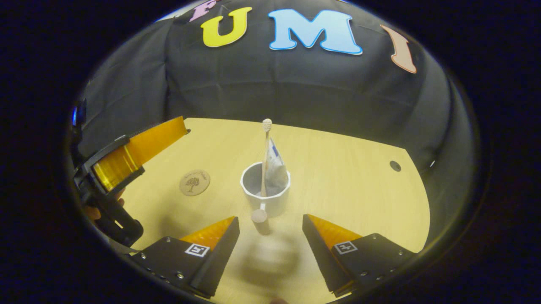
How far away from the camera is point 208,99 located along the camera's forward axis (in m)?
0.645

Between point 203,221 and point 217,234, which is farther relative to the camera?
point 203,221

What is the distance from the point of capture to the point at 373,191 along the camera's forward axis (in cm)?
26.9

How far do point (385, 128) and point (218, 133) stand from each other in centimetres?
71.0

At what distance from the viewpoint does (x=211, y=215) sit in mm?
246

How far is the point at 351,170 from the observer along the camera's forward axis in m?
0.339

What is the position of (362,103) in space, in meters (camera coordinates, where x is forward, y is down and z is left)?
(0.397, -0.229, -0.353)

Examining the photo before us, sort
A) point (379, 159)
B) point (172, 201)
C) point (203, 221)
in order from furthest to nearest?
point (379, 159)
point (172, 201)
point (203, 221)

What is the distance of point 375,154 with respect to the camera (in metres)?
0.384

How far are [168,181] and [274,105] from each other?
1.729 ft

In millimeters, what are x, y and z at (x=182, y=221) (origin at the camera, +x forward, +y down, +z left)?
(222, 170, 200)

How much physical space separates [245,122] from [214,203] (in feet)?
1.426

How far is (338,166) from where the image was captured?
356 millimetres

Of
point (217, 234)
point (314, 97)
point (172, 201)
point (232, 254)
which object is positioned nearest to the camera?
point (217, 234)

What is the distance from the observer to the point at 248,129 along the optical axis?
531mm

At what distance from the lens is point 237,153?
417 mm

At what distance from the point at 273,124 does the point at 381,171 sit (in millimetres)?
463

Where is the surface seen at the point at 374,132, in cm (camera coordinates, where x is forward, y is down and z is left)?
(44.9, -11.3, -44.0)

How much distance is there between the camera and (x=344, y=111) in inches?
17.98

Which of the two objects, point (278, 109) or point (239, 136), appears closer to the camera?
point (239, 136)

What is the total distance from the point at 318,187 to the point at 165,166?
483 mm

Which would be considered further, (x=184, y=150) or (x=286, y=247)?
(x=184, y=150)

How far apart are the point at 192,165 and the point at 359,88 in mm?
651
